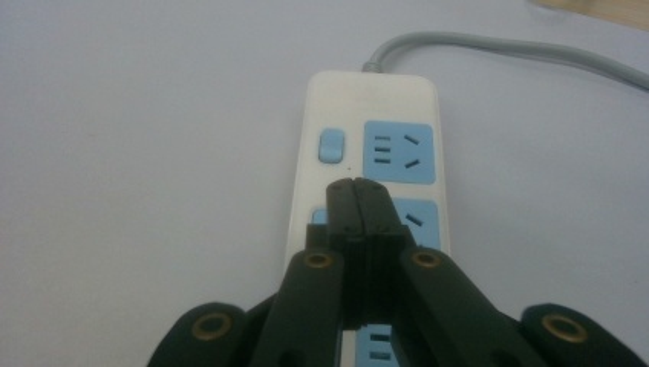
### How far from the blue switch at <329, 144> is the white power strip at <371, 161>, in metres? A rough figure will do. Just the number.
0.02

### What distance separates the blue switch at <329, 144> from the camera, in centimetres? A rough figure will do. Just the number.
17

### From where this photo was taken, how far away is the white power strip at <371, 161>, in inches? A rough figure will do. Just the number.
6

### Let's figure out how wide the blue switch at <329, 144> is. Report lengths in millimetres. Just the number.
12

